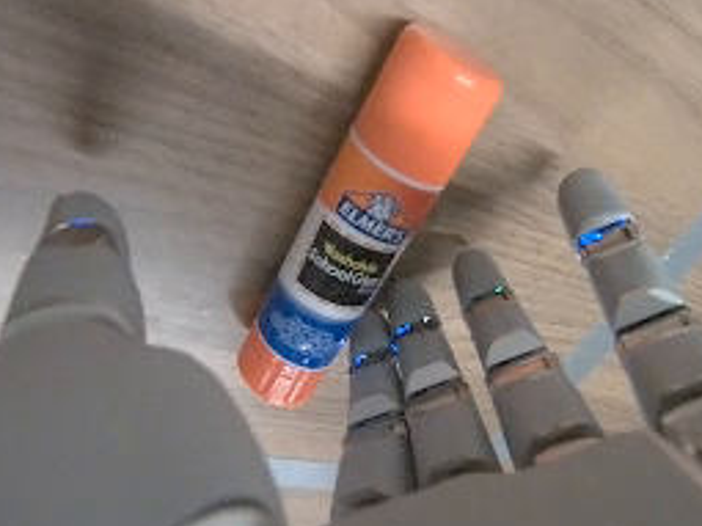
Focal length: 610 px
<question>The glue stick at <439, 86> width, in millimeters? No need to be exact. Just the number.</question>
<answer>26</answer>
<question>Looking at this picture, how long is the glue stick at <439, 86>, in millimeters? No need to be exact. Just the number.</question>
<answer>104</answer>
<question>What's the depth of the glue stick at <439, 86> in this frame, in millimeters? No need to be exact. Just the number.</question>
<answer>136</answer>
